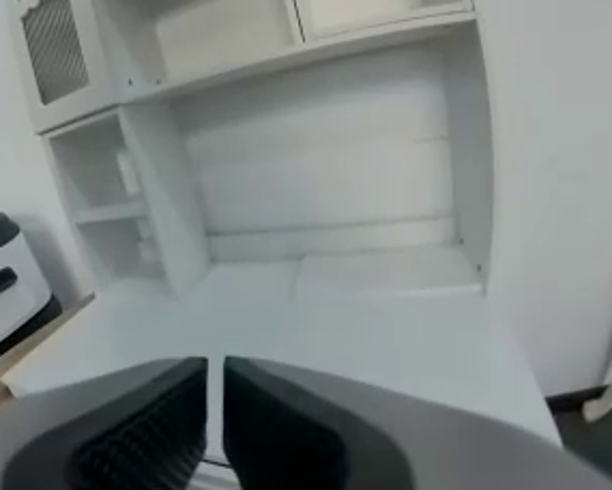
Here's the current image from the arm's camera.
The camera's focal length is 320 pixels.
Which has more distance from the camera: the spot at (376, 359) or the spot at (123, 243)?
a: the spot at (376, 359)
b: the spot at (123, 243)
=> b
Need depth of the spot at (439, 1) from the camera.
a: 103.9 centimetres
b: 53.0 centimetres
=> b
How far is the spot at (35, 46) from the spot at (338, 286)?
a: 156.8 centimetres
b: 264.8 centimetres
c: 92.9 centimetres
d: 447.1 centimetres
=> c
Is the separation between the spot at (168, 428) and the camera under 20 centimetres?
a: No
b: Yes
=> b
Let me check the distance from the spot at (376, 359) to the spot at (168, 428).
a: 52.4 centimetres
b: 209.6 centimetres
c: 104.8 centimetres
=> a
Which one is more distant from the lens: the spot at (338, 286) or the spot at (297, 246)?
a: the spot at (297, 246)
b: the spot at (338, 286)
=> a
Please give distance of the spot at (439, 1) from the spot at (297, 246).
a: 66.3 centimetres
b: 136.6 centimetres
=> a
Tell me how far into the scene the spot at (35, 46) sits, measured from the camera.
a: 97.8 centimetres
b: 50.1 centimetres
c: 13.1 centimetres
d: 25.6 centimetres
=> b
